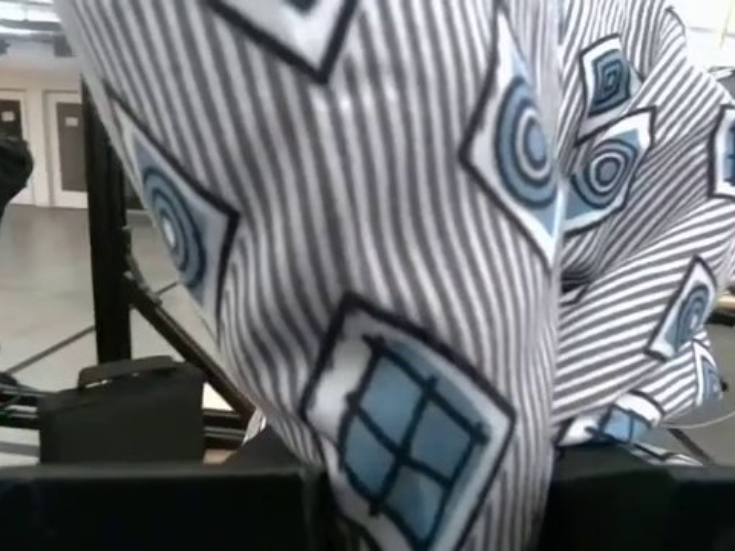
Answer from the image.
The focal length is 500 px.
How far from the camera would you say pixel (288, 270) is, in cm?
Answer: 6.6
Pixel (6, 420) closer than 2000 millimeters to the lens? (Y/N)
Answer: Y
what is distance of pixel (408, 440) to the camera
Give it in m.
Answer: 0.063
